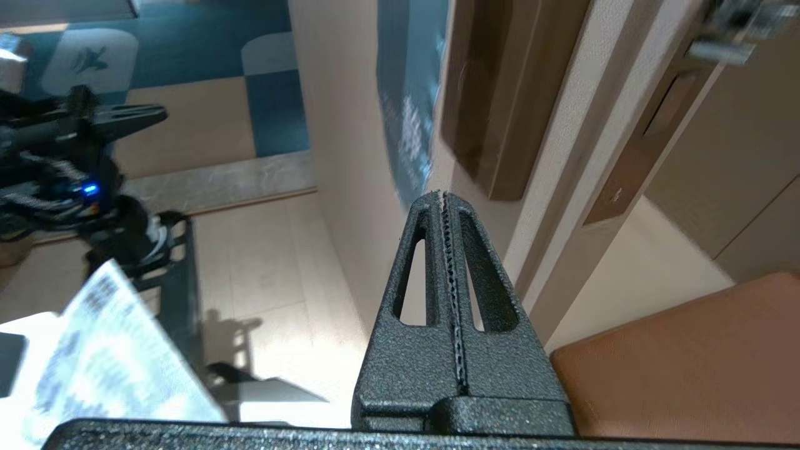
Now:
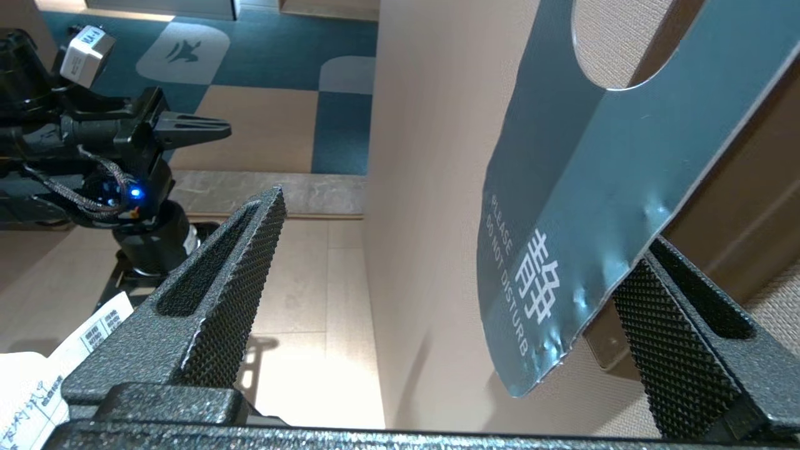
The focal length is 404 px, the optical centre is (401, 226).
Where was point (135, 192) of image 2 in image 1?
[89, 189]
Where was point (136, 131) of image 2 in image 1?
[76, 127]
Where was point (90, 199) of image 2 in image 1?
[48, 201]
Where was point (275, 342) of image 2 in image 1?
[259, 321]
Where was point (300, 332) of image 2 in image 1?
[281, 307]
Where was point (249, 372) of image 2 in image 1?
[241, 352]
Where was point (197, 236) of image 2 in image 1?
[160, 224]
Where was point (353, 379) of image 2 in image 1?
[340, 336]
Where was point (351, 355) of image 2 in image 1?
[334, 316]
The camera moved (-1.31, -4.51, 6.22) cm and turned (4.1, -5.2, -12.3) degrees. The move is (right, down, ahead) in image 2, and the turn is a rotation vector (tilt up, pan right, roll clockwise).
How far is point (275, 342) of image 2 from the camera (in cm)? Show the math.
In image 1: (259, 321)
Lens distortion: small
Without the rotation = (259, 321) rotated by (-4.1, 5.2, 12.3) degrees = (277, 320)
Shift in y = 320 - 342 = -22 px
Pixels from centre = 320 - 226 = 94 px
Depth = (focal length * move down - pixels from centre * move ahead) / shift = (404 * (-4.51) - 94 * 6.22) / (-22) = (-1822.04 - 584.68) / (-22) = -2406.72 / (-22) = 109.4 cm
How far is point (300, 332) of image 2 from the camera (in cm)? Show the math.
In image 1: (281, 307)
Lens distortion: small
Without the rotation = (281, 307) rotated by (-4.1, 5.2, 12.3) degrees = (301, 311)
Shift in y = 311 - 332 = -21 px
Pixels from centre = 311 - 226 = 85 px
Depth = (focal length * move down - pixels from centre * move ahead) / shift = (404 * (-4.51) - 85 * 6.22) / (-21) = (-1822.04 - 528.7) / (-21) = -2350.74 / (-21) = 111.9 cm
